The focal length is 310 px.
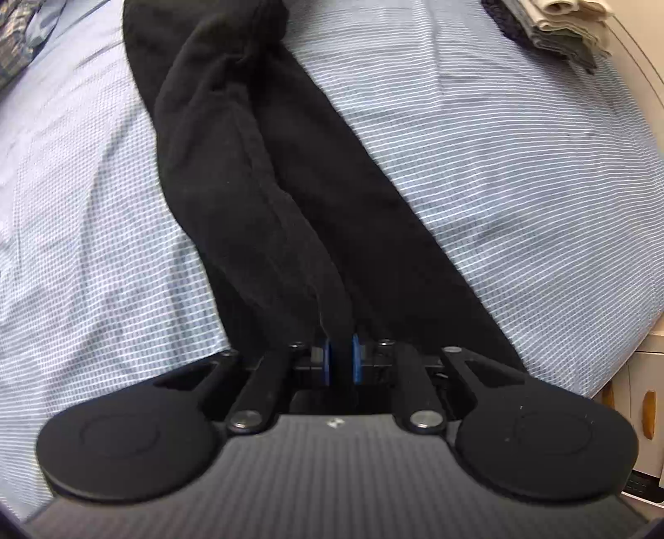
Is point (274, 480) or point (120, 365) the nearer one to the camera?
point (274, 480)

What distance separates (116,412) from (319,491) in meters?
0.050

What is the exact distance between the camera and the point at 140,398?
0.061 metres

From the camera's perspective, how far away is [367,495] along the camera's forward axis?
0.139ft

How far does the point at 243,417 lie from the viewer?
0.062 meters

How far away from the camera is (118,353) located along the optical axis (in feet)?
0.562

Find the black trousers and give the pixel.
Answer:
(266, 175)

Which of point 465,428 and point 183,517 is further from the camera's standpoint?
point 465,428

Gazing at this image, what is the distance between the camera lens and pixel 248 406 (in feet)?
0.218

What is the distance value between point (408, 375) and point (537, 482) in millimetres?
48

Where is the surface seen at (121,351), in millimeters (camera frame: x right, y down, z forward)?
(-151, 51, 172)

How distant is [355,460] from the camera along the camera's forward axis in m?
0.051

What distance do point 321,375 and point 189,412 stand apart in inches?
1.93

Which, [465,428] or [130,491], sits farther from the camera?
[465,428]

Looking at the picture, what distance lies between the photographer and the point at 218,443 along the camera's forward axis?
0.175ft

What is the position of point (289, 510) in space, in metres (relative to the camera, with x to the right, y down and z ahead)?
(-0.008, 0.037, 0.038)

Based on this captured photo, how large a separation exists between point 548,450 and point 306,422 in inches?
2.09

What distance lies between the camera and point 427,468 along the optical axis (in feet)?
0.157
